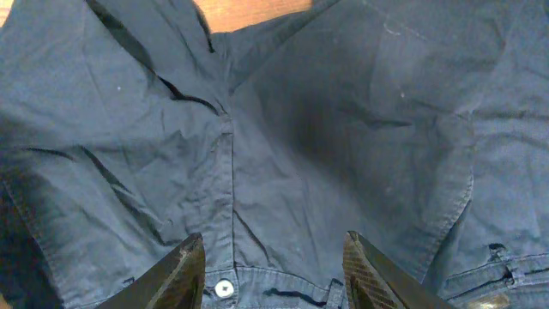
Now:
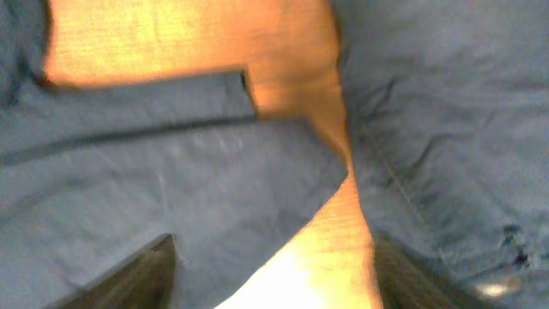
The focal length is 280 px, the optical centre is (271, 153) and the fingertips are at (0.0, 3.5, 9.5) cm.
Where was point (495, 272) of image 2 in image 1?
[483, 288]
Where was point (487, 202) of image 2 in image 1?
[472, 222]
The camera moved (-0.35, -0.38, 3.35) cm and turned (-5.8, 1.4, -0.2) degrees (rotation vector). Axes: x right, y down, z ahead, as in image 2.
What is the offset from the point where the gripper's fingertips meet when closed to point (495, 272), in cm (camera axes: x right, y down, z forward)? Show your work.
In image 1: (483, 288)
Lens distortion: small
Corrected for the turn = (483, 288) rotated by (5.8, -1.4, 0.2) degrees = (464, 253)
Parallax in x = 464 - 495 = -31 px
Pixels from centre = 464 - 271 = 193 px
Depth = (focal length * move right - pixels from centre * move ahead) / parallax = (280 * (-0.35) - 193 * 3.35) / (-31) = (-98 - 646.55) / (-31) = -744.55 / (-31) = 24.0 cm
Right of the camera ~ 19.5 cm
Down from the camera ~ 10.4 cm
From the fingertips = (right, down, depth) - fingertips = (19.5, 10.4, 24.0) - (0.0, 3.5, 9.5) = (19.5, 6.9, 14.5) cm
If I closed now, would that point be between the fingertips? no
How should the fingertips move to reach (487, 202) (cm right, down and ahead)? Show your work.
In image 1: (472, 222)
Lens distortion: small
Corrected for the turn = (472, 222) rotated by (5.8, -1.4, 0.2) degrees = (458, 192)
Parallax in x = 458 - 487 = -29 px
Pixels from centre = 458 - 271 = 187 px
Depth = (focal length * move right - pixels from centre * move ahead) / parallax = (280 * (-0.35) - 187 * 3.35) / (-29) = (-98 - 626.45) / (-29) = -724.45 / (-29) = 25.0 cm
Right of the camera ~ 19.6 cm
Down from the camera ~ 4.4 cm
From the fingertips = (right, down, depth) - fingertips = (19.6, 4.4, 25.0) - (0.0, 3.5, 9.5) = (19.6, 0.9, 15.5) cm
If I closed now, would that point be between the fingertips? no
